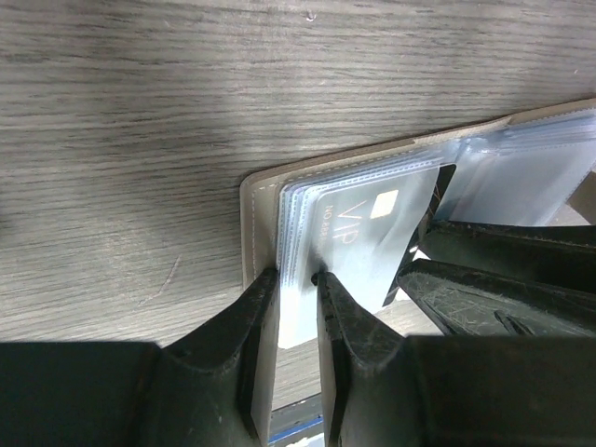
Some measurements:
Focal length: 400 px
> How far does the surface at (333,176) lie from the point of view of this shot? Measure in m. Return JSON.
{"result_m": 0.119}
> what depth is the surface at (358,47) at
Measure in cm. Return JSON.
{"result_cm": 9.7}
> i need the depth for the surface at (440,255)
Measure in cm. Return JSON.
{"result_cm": 16.4}
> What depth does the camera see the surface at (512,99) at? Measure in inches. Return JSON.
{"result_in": 5.5}
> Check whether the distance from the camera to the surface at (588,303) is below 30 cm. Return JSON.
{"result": true}
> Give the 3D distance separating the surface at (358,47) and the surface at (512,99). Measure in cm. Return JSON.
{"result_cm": 7.3}
